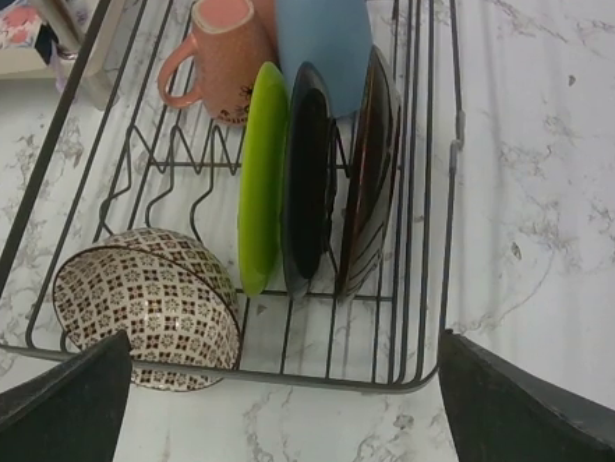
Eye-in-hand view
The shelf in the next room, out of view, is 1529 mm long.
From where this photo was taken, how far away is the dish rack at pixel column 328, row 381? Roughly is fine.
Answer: 35 centimetres
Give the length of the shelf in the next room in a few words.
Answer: 1529 mm
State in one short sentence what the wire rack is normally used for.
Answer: It holds washed dishes while they drain and dry.
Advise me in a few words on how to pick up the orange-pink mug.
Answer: Grip its handle and lift gently.
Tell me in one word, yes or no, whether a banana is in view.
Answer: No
